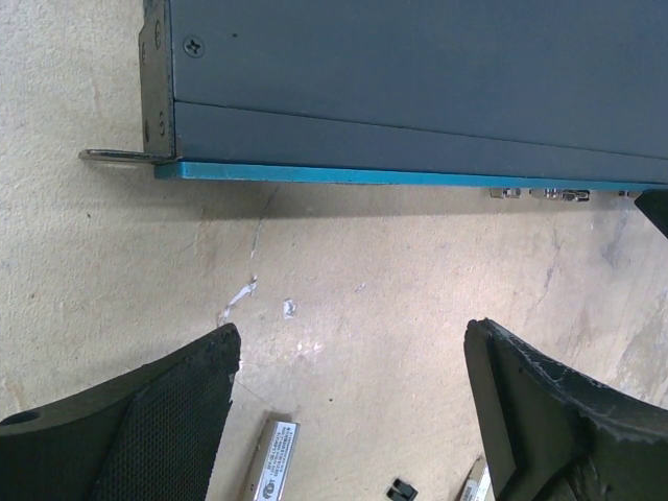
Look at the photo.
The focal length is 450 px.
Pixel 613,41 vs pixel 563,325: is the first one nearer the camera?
yes

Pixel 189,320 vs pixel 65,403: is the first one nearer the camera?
no

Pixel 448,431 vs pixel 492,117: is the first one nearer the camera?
no

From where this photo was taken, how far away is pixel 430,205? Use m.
0.228 m

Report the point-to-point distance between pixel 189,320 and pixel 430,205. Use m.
0.127 m

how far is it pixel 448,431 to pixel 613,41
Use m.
0.234 m

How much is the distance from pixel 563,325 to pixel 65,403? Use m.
0.306 m

